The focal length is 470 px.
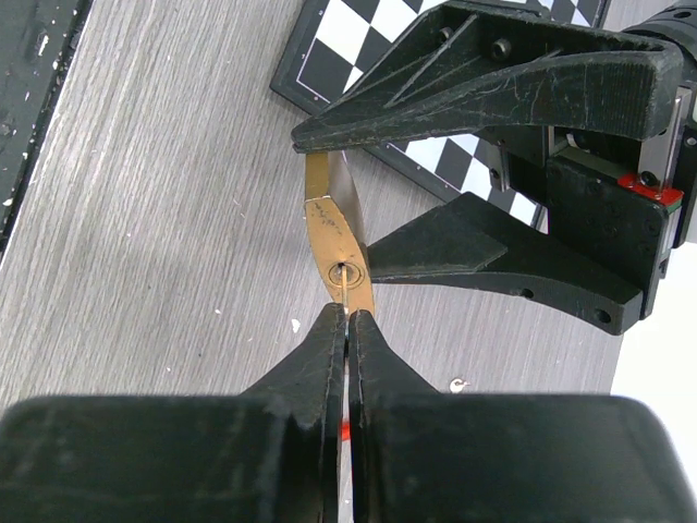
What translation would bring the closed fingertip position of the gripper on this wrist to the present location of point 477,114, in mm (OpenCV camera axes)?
(42, -64, 1)

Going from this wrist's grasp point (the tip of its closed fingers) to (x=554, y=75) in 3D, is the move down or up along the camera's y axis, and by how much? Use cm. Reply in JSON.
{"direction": "up", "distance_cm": 7.0}

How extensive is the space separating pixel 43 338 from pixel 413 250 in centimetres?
22.3

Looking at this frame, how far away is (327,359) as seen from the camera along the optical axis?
0.323 feet

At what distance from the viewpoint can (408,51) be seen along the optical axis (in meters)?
0.18

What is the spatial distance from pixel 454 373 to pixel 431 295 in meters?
0.09

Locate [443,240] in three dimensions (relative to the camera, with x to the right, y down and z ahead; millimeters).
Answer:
(45, -10, 220)

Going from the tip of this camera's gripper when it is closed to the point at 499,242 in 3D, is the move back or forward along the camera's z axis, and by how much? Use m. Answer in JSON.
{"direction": "forward", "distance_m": 0.061}

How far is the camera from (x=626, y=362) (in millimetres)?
659

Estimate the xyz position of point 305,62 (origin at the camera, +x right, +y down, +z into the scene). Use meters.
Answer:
(-0.030, -0.139, 0.329)

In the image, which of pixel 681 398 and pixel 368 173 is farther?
pixel 681 398

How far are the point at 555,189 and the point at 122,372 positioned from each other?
0.900 feet

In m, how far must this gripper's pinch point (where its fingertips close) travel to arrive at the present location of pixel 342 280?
0.03

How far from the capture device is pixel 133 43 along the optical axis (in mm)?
288

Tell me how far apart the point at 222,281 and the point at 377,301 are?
0.14 m

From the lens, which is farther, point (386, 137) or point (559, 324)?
point (559, 324)

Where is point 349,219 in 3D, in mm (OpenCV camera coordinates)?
(0, -15, 169)

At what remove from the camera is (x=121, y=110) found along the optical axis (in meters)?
0.29

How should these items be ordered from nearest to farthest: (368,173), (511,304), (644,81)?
1. (644,81)
2. (368,173)
3. (511,304)

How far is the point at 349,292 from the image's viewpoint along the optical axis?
0.601 feet

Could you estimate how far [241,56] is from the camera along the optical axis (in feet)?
1.06

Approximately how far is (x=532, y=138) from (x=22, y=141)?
0.27m

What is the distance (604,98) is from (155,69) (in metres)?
0.27

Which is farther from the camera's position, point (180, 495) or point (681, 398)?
point (681, 398)

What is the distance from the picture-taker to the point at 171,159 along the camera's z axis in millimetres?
306

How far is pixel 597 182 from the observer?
166 mm

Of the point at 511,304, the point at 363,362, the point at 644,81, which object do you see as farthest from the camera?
the point at 511,304
